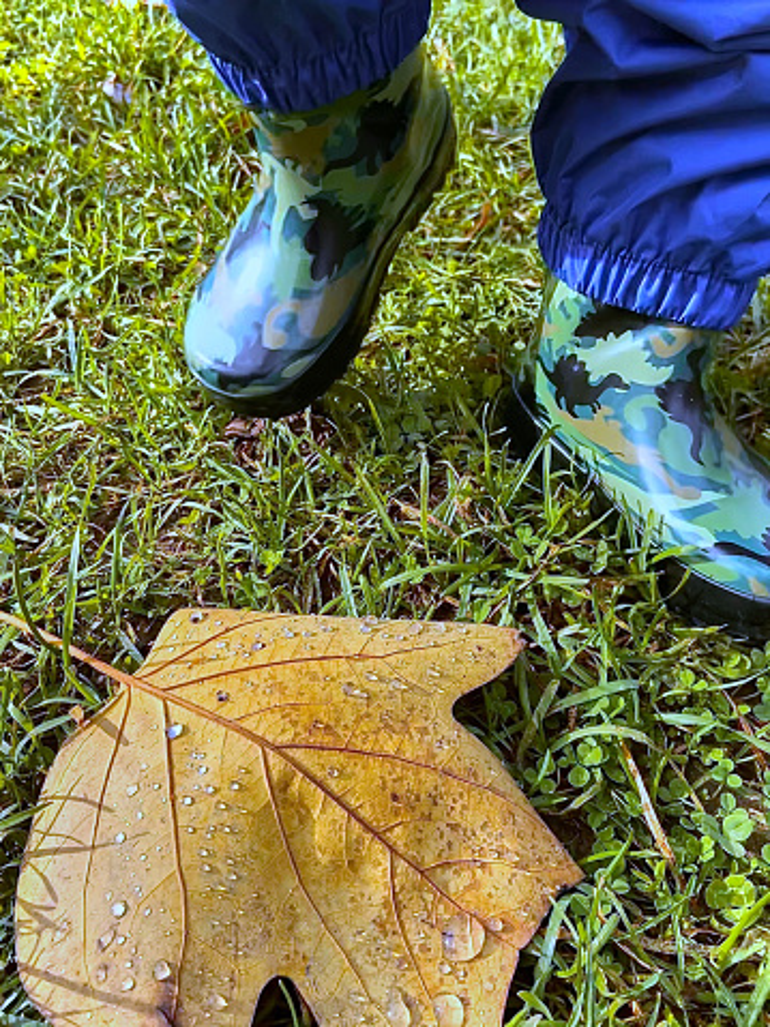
Give your best guess for how wide the camouflage rain boot at (318, 239) is. In centimeters, please. Digits only.
Answer: 6.8
Tell me the actual length of the elastic pant cuff at (642, 281). In centimeters, please. Digits only.
Answer: 8.8
the depth at the camouflage rain boot at (318, 239), in centimeters? Digits only.
Answer: 69.8
Give an estimate of the distance between the camouflage rain boot at (318, 239) and the boot sole at (363, 309). In centimeters, please. Digits only.
Answer: 4.4
